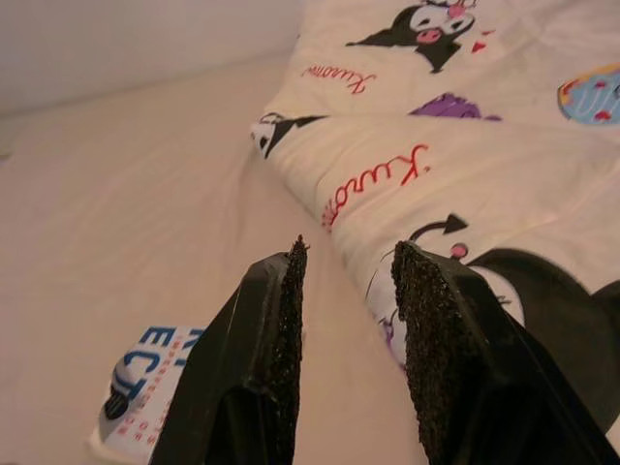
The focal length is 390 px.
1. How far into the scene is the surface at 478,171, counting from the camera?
It's roughly 33.6 centimeters from the lens.
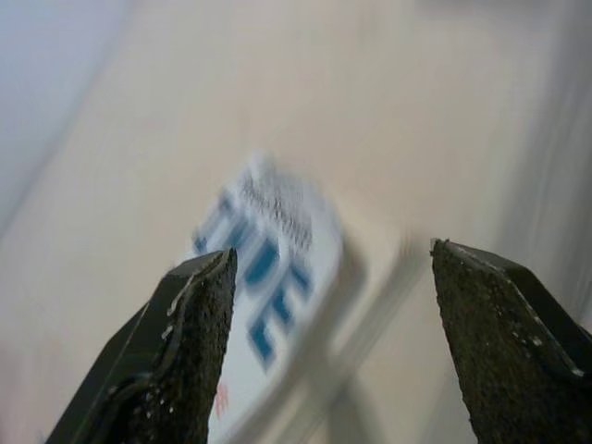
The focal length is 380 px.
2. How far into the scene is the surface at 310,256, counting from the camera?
It's roughly 16.8 centimeters from the lens.
